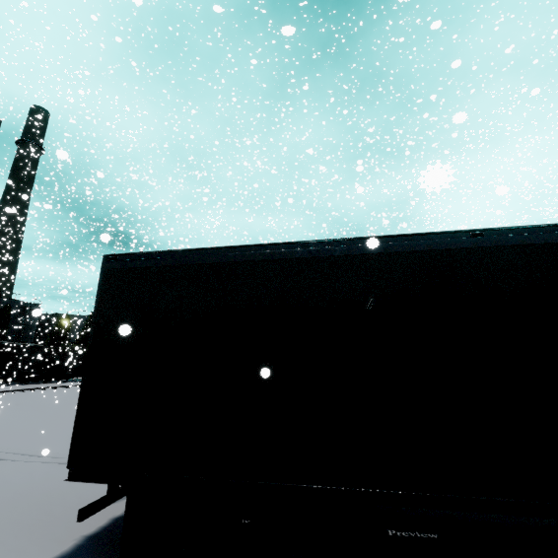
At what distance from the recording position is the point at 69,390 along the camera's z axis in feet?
109

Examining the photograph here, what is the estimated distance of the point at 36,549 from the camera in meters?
3.90

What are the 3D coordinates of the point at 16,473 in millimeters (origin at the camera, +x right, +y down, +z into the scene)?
(-5447, 4020, 6635)

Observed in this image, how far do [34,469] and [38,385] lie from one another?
124 ft

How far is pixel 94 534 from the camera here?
4.24 m

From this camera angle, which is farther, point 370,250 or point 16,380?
point 16,380

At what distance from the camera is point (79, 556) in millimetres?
3762

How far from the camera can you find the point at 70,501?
5309mm

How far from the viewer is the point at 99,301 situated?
14.4 ft

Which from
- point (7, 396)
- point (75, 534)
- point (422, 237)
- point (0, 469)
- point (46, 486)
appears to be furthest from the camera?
point (7, 396)

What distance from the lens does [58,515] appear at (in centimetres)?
483

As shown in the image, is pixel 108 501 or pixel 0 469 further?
pixel 0 469

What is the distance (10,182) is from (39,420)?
10829mm

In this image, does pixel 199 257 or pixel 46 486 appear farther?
pixel 46 486

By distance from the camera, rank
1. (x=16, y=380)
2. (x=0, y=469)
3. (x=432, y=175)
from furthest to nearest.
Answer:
(x=16, y=380) → (x=0, y=469) → (x=432, y=175)

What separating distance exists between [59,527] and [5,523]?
892 mm

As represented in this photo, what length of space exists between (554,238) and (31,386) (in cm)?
4524

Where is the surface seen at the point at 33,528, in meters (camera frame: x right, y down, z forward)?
(-3.36, 3.40, 4.38)

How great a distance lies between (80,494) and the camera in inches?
220

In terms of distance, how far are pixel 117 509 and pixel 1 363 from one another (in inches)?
1882

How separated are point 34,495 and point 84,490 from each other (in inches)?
29.5

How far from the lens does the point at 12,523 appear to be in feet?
14.9

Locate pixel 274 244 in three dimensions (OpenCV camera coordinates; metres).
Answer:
(-0.05, -0.47, 4.16)
